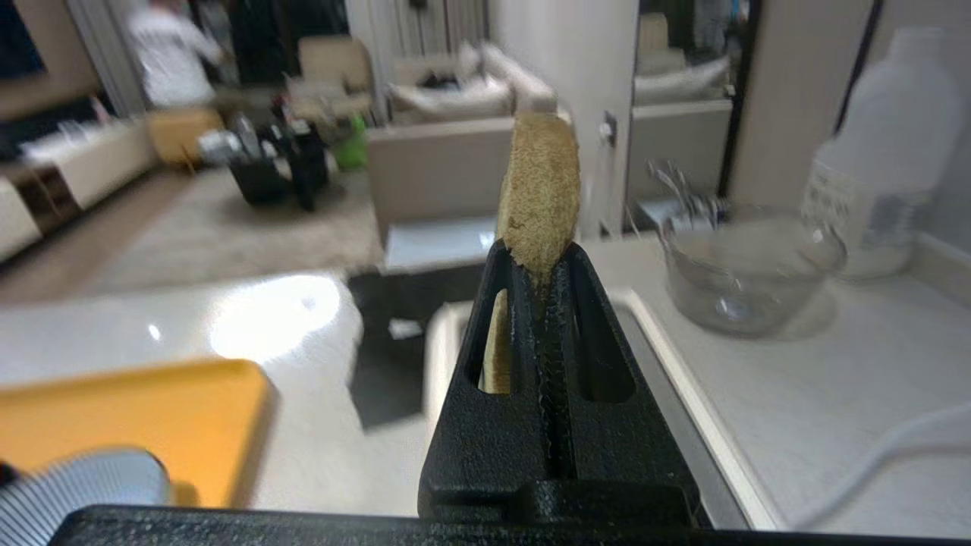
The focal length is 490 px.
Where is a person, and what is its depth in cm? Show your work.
Location: (171, 52)
Opposite edges: (140, 63), (214, 40)
Size in the image = sqrt((214 - 140)^2 + (63 - 40)^2) = 77 px
Actual size ≈ 48.5 cm
Depth = focal length * actual size / size in the image = 490 * 48.5 / 77 = 308.6 cm
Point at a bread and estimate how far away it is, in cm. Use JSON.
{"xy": [540, 181], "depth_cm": 12.0}
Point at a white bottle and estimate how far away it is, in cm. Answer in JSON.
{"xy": [884, 151], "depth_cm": 50.2}
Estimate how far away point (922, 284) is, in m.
0.559
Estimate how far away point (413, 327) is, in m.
0.520
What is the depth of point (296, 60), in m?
3.630
